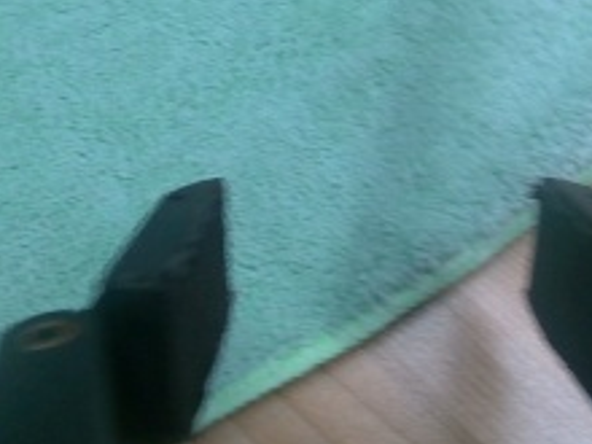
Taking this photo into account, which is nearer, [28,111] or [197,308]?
[197,308]

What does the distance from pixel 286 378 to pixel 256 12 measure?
0.354ft

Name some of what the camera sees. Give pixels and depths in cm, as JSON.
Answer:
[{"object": "cloth", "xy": [165, 41], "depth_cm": 17.5}]

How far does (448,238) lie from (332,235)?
2.9 centimetres

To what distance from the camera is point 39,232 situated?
156mm

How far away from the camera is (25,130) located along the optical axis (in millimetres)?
168

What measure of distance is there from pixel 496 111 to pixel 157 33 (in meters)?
0.103

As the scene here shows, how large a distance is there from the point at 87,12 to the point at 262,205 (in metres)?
0.089

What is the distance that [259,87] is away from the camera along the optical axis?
6.52 inches

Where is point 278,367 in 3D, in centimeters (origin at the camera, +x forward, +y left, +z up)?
(13.7, 0.4, -3.3)

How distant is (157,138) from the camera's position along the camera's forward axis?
163 mm

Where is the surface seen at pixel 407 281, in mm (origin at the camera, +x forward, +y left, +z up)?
(141, -27, -14)

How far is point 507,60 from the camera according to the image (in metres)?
0.161

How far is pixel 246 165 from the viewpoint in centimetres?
15.7

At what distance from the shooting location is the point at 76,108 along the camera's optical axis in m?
0.169

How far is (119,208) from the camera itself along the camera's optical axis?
0.156 m

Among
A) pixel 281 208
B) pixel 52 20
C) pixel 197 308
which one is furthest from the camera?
pixel 52 20

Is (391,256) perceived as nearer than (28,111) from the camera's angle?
Yes
